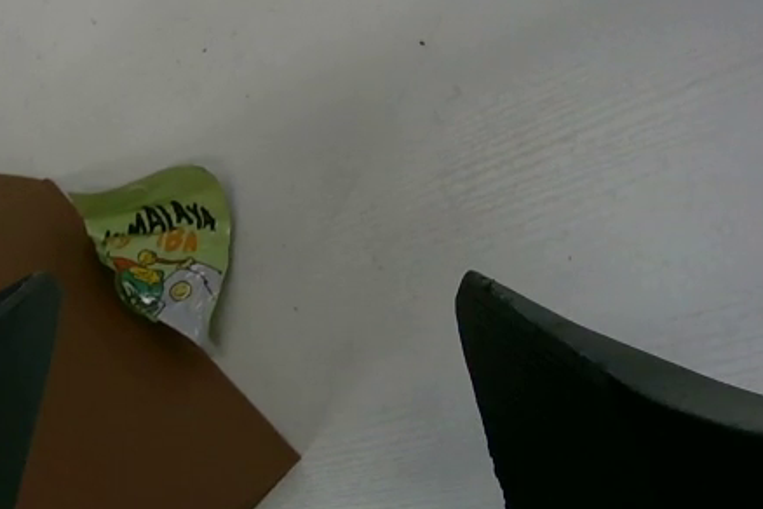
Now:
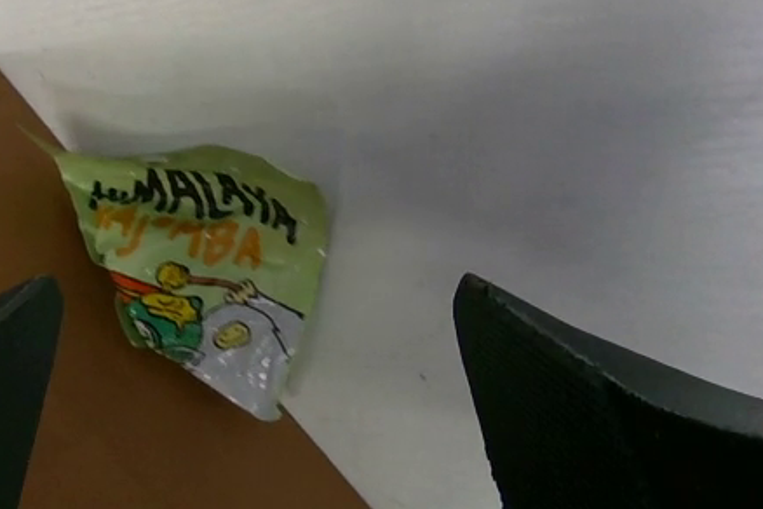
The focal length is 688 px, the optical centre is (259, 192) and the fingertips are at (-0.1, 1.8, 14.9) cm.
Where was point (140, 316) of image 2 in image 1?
[128, 278]
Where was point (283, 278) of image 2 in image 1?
[208, 249]
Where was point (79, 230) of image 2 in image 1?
[95, 252]
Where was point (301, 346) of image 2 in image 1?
[221, 291]
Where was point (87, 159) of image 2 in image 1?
[101, 214]
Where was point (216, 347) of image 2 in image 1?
[171, 299]
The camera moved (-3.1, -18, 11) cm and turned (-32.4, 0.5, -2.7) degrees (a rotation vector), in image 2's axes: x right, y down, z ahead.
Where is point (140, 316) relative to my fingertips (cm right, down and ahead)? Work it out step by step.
Same point in image 1: (128, 278)
Lens distortion: small
Without the rotation = (128, 278) rotated by (32.4, -0.5, 2.7) degrees = (114, -141)
Parallax in y = -141 - 316 = -457 px
Pixels from centre = -141 - 192 = -333 px
Depth = (focal length * move down - pixels from centre * move ahead) / parallax = (688 * (-18) - (-333) * 11) / (-457) = (-12384 - (-3663)) / (-457) = -8721 / (-457) = 19.1 cm
Right of the camera = (x - centre x) * depth / focal length = (140 - 259) * 19.1 / 688 = -3.3 cm
Down from the camera = (y - centre y) * depth / focal length = (316 - 192) * 19.1 / 688 = 3.4 cm
From the fingertips = (right, down, depth) - fingertips = (-3.3, 3.4, 19.1) - (-0.1, 1.8, 14.9) = (-3.2, 1.6, 4.2) cm
If I closed now, would that point be between the fingertips? no
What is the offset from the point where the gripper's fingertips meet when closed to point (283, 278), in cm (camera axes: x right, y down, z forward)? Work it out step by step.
Same point in image 1: (208, 249)
Lens distortion: small
Without the rotation = (208, 249) rotated by (32.4, -0.5, 2.7) degrees = (202, -172)
Parallax in y = -172 - 278 = -450 px
Pixels from centre = -172 - 192 = -364 px
Depth = (focal length * move down - pixels from centre * move ahead) / parallax = (688 * (-18) - (-364) * 11) / (-450) = (-12384 - (-4004)) / (-450) = -8380 / (-450) = 18.6 cm
Right of the camera = (x - centre x) * depth / focal length = (283 - 259) * 18.6 / 688 = 0.6 cm
Down from the camera = (y - centre y) * depth / focal length = (278 - 192) * 18.6 / 688 = 2.3 cm
From the fingertips = (right, down, depth) - fingertips = (0.6, 2.3, 18.6) - (-0.1, 1.8, 14.9) = (0.7, 0.5, 3.7) cm
If I closed now, would that point be between the fingertips? no
